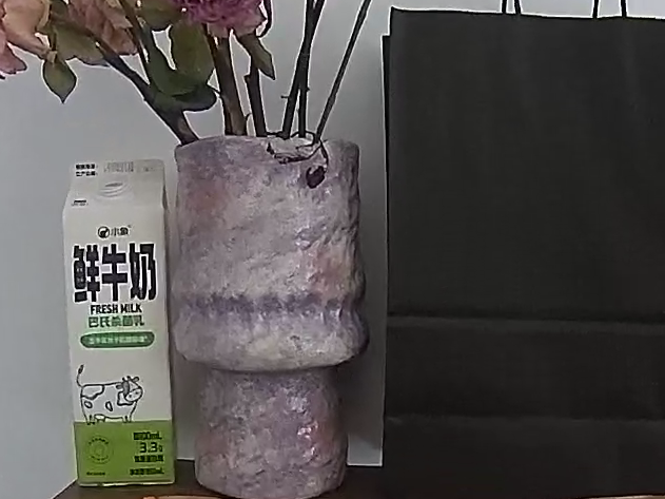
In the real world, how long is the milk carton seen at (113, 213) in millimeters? Somewhere around 232 millimeters.
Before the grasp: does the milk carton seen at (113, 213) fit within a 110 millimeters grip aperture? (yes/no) Yes.
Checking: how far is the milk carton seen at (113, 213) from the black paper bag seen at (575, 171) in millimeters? Best guess: 310 millimeters.
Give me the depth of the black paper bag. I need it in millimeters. Maybe 462 millimeters.
